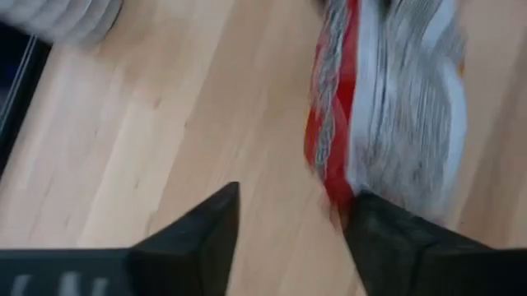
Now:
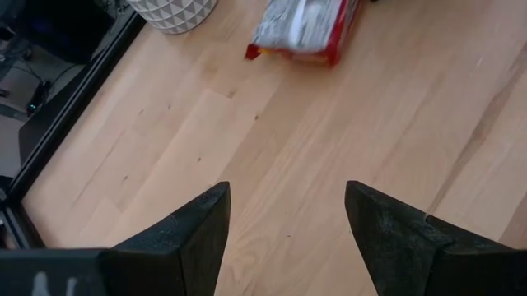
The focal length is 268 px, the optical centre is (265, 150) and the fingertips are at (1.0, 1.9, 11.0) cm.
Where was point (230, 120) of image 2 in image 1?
[161, 133]
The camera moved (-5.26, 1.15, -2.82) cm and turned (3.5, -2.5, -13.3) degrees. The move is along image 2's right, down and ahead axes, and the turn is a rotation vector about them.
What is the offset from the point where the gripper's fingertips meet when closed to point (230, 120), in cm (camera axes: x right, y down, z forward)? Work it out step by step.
Same point in image 1: (161, 133)
Lens distortion: small
Without the rotation = (161, 133) rotated by (-3.5, 2.5, 13.3) degrees = (179, 128)
Disparity in x = 179 − 230 = -51 px
Pixels from centre = 179 − 265 = -86 px
Depth = (focal length × move right − pixels from centre × move ahead) / disparity = (268 × (-5.26) − (-86) × (-2.82)) / (-51) = (-1409.68 − 242.52) / (-51) = -1652.2 / (-51) = 32.4 cm
Right of the camera = (x − centre x) × depth / focal length = (230 − 265) × 32.4 / 268 = -4.2 cm
Down from the camera = (y − centre y) × depth / focal length = (120 − 150) × 32.4 / 268 = -3.6 cm
From the fingertips = (right, down, depth) − fingertips = (-4.2, -3.6, 32.4) − (1.0, 1.9, 11.0) = (-5.2, -5.5, 21.4) cm
If I closed now, would that point be between the fingertips? no
